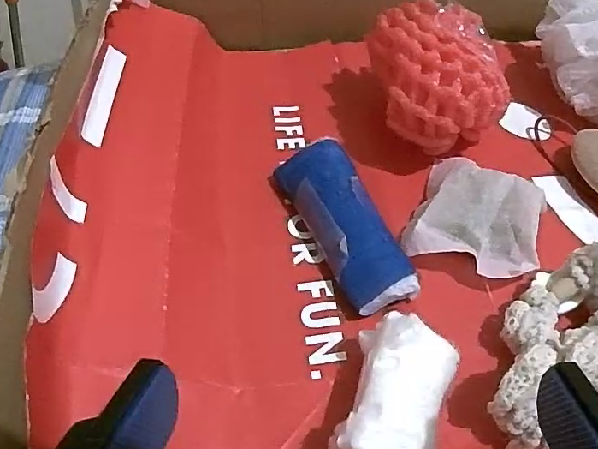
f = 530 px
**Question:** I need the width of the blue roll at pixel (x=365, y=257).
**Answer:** ~2.4 cm

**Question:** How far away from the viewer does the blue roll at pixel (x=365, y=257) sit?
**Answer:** ~18.0 cm

